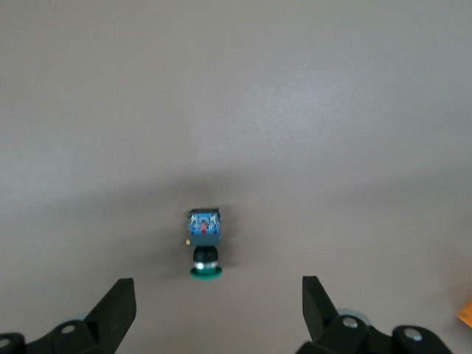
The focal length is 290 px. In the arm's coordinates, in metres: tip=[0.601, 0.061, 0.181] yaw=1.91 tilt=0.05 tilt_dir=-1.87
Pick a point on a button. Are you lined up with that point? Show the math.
Button: at (204, 243)
Spot straight below the gripper: (233, 216)
Error right in the image ≈ -0.029 m
Error up in the image ≈ -0.023 m
Image right, in the arm's axes = (cos(yaw), sin(yaw)) = (cos(1.91), sin(1.91)) = (-0.333, 0.943)
Image up, in the arm's axes = (-sin(yaw), cos(yaw)) = (-0.943, -0.333)
Move = error right × image right + error up × image up = -0.029 × (-0.333, 0.943) + (-0.023) × (-0.943, -0.333) = (0.031, -0.020) m
New position = tip + move = (0.601, 0.061) + (0.031, -0.020) = (0.632, 0.041) m
Distance to move = √(0.031² + (-0.020)²) = 0.037 m
Lined up (within 0.02 m)? 0.037 ≥ 0.02, so no
